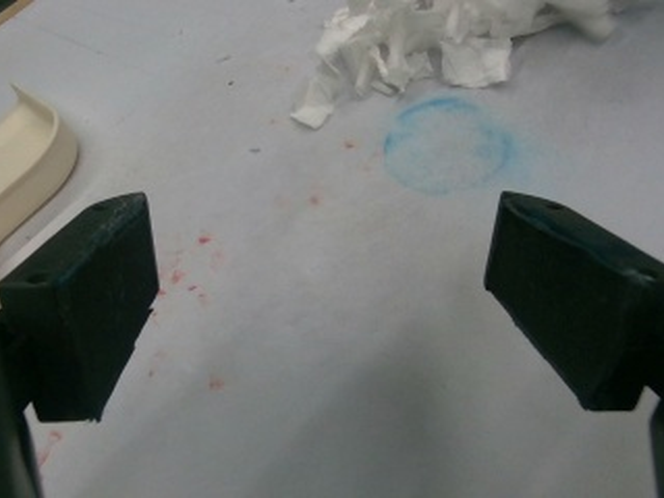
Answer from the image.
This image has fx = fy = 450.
### In this image, which is closer: the spot at pixel 557,277 or the scraps at pixel 420,40?
the spot at pixel 557,277

### Which is the more distant of the spot at pixel 1,343 and the spot at pixel 523,32?
the spot at pixel 523,32

### Give me the range from the camera to the spot at pixel 515,214.
3.7 inches

### Is the spot at pixel 548,131 located more distant from the camera compared to the spot at pixel 75,129? Return a boolean.
false

### depth from camera for the spot at pixel 565,418
4.6 inches

### Distance from the spot at pixel 557,277 to the scraps at pixel 420,40?
6.3 inches

### Calculate the distance from the spot at pixel 515,214 to the spot at pixel 75,129.
9.3 inches

